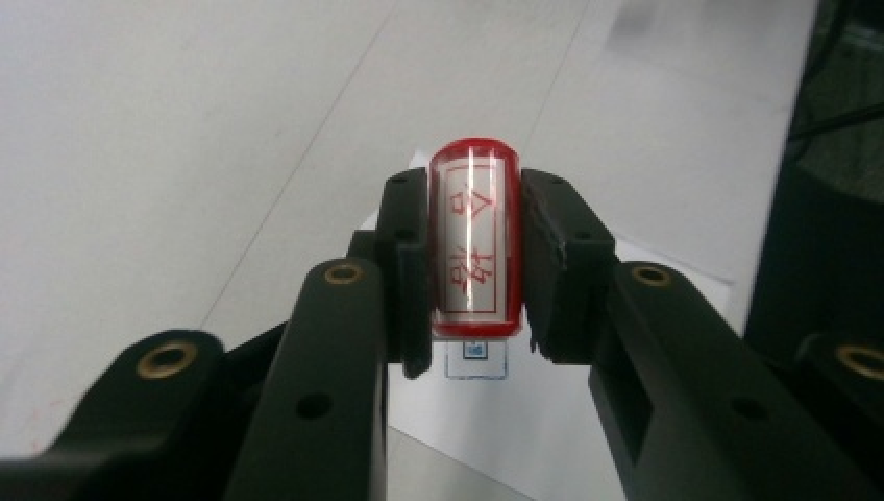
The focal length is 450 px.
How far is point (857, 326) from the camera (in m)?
0.279
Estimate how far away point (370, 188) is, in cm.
20.1
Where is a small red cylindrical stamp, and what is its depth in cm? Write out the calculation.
Position in the image: (474, 165)
Endpoints: (475, 138), (475, 335)
Size in pixels = 335 - 138 = 197 px
True size: about 4.6 cm
Distance from the camera = focal length * true size / size in pixels = 450 * 4.6 / 197 = 10.5 cm
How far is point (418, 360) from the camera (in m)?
0.092
